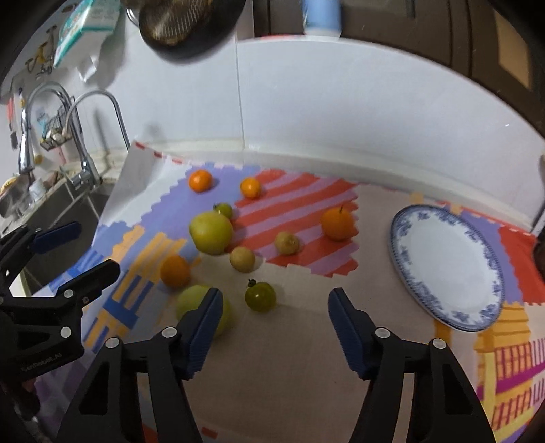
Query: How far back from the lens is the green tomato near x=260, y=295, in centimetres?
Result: about 17.7 cm
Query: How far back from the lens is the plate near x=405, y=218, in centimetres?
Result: about 26.1 cm
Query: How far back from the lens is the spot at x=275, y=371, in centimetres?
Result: about 14.8 cm
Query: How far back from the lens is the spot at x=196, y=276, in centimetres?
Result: about 21.8 cm
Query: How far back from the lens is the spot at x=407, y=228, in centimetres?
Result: about 25.0 cm
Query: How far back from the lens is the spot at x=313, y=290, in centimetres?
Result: about 20.4 cm
